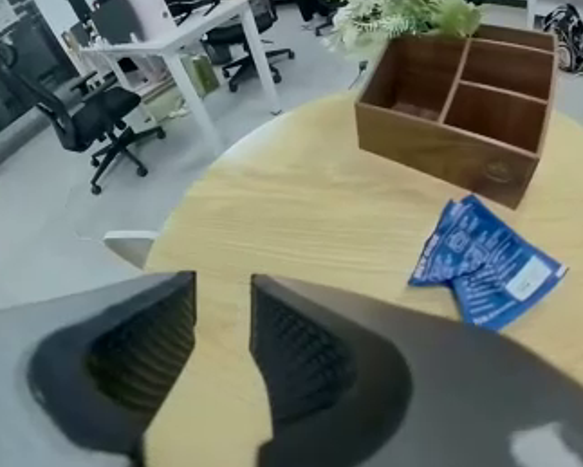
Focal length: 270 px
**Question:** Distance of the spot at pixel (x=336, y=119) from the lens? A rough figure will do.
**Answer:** 39 centimeters

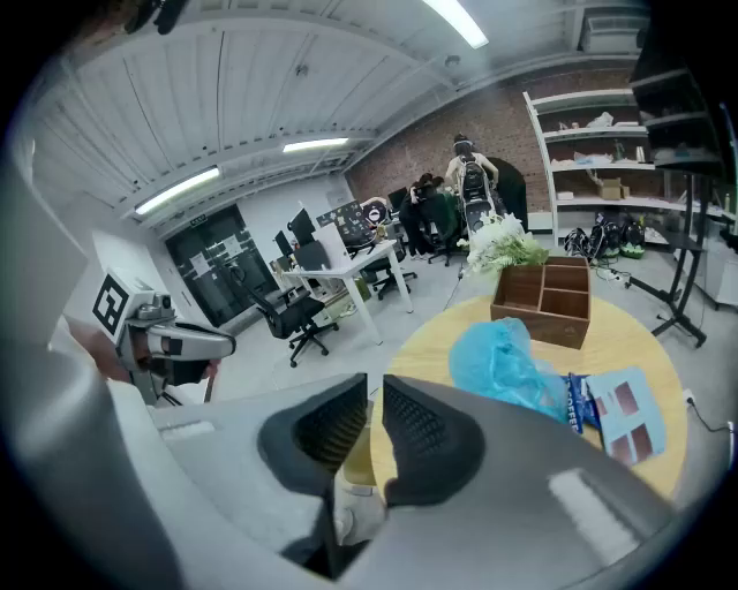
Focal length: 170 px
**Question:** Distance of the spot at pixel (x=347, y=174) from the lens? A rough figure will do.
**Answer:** 454 centimeters

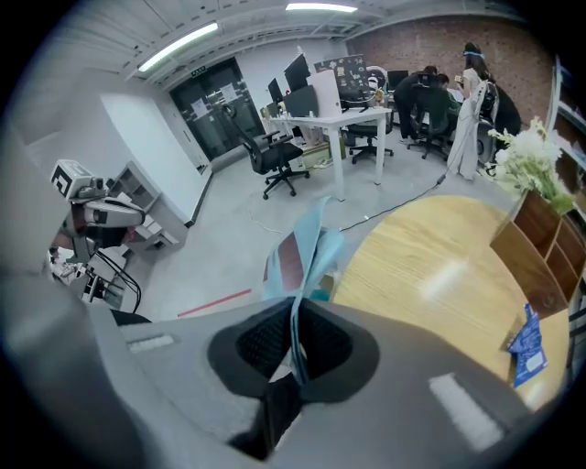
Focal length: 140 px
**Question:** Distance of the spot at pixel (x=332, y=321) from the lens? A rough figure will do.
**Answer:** 7 centimeters

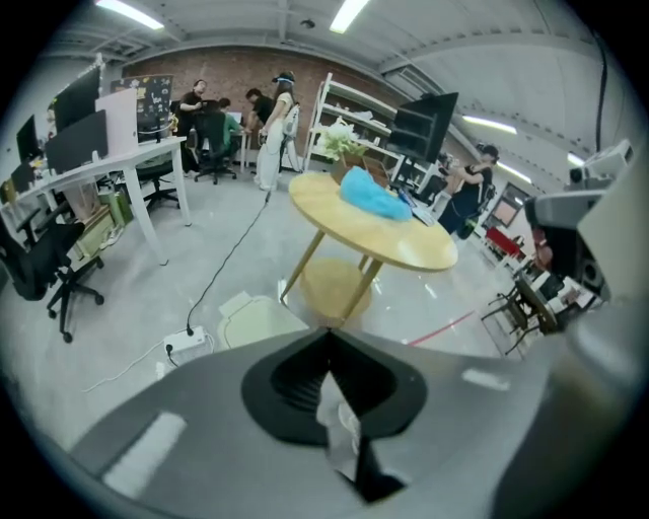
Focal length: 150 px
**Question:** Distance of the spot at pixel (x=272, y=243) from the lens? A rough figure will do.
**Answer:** 126 centimeters

